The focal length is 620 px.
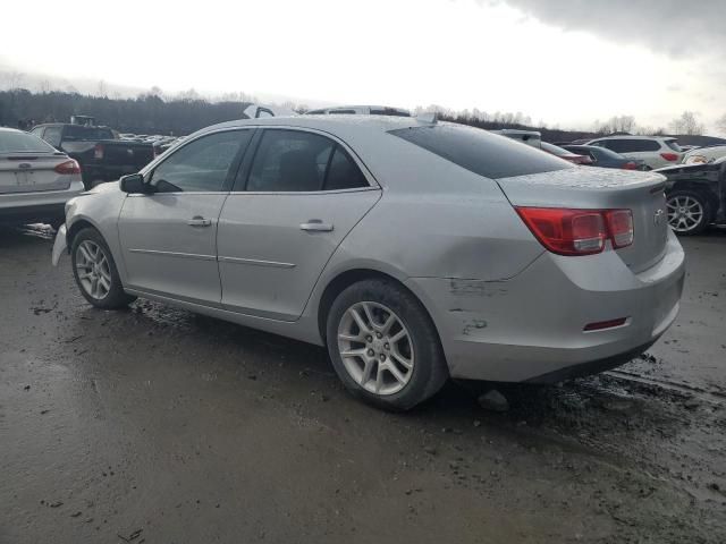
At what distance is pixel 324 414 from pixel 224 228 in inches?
54.4

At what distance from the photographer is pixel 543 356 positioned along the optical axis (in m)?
2.82

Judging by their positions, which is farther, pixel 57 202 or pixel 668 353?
pixel 57 202

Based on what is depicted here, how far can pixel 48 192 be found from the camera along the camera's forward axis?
8.42 metres

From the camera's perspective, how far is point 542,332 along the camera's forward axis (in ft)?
9.18

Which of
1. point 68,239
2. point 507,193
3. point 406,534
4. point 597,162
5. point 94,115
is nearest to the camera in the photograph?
point 406,534

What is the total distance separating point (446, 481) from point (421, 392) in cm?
54

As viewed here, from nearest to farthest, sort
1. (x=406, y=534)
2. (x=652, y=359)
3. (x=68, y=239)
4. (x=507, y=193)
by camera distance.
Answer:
1. (x=406, y=534)
2. (x=507, y=193)
3. (x=652, y=359)
4. (x=68, y=239)

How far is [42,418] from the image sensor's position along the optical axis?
3.38m

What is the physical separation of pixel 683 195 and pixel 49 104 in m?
83.0

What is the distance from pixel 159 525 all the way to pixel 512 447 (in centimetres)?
163

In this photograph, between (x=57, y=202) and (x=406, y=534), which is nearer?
(x=406, y=534)

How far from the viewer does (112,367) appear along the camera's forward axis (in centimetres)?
407

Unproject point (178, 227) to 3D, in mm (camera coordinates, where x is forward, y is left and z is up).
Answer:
(4262, 1272, 309)

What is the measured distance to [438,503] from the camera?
2.56m

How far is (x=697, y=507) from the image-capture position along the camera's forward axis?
2473 millimetres

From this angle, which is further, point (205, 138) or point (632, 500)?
point (205, 138)

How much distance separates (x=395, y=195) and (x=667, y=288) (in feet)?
4.72

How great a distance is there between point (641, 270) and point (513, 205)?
719 millimetres

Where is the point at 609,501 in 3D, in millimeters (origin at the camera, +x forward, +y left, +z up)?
(2529, -1011, -941)

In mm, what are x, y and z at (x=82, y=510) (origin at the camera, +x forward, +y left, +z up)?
(2557, 1163, -989)

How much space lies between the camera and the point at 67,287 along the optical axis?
20.4 ft

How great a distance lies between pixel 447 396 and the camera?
3.54 m
